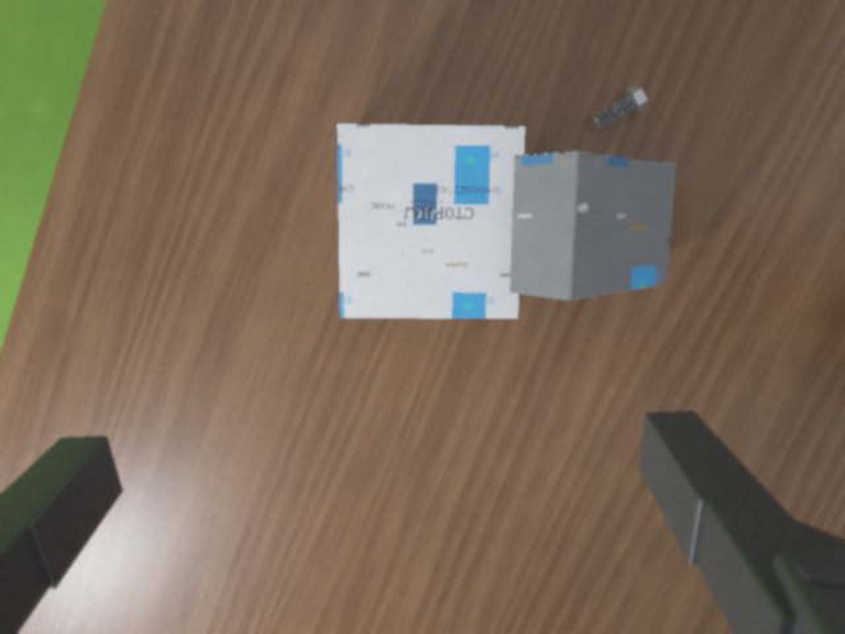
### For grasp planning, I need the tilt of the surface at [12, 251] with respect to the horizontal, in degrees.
90

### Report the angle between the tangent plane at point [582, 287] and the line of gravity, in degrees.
48

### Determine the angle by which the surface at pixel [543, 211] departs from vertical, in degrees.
42

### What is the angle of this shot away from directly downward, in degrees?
10

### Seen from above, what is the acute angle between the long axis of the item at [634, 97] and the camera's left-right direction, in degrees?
30

